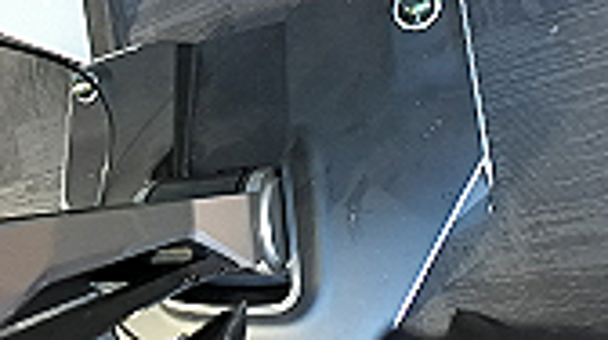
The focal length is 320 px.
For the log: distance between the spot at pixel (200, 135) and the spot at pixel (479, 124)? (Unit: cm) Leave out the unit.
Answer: 39.6
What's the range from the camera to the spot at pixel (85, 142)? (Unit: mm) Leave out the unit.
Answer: 549
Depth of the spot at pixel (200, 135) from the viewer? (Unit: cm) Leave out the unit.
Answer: 51.2
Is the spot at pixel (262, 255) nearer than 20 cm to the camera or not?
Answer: No
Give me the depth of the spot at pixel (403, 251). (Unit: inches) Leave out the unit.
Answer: 14.8
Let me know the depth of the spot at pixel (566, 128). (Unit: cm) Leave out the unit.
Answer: 58.6
